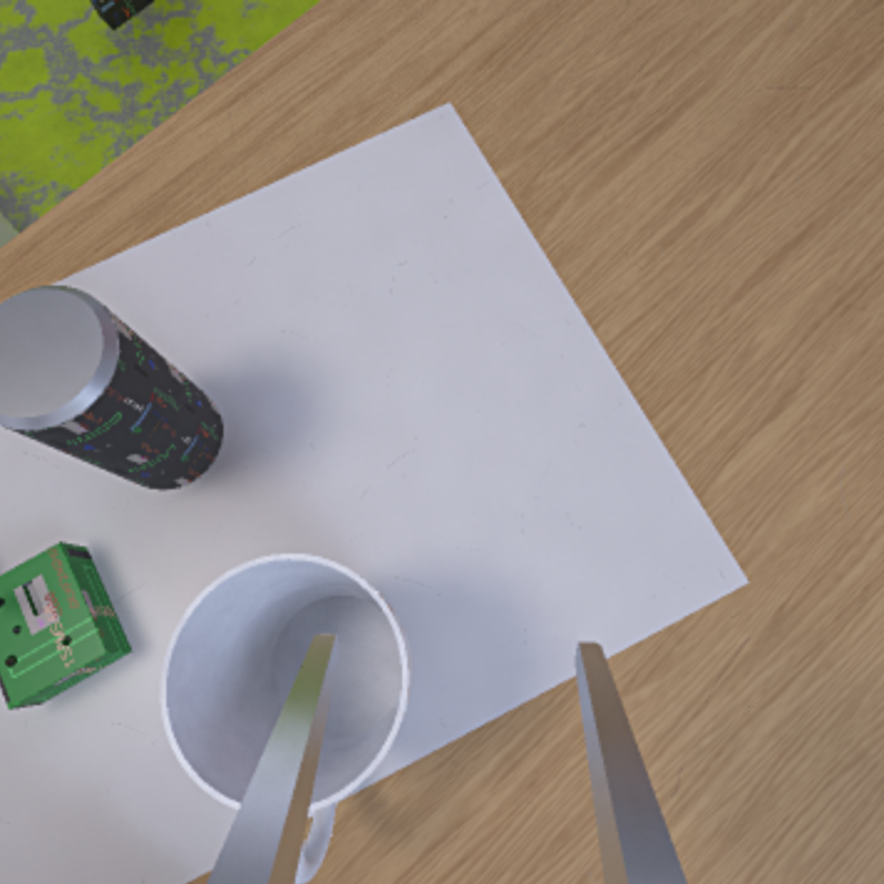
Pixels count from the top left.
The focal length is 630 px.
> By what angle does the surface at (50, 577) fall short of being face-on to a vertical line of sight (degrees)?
1
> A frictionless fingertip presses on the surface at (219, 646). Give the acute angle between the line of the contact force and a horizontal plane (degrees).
5
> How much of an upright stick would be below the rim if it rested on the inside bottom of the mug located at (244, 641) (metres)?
0.101
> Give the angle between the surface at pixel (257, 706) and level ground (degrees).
84
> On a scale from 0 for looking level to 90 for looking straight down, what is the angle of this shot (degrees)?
73
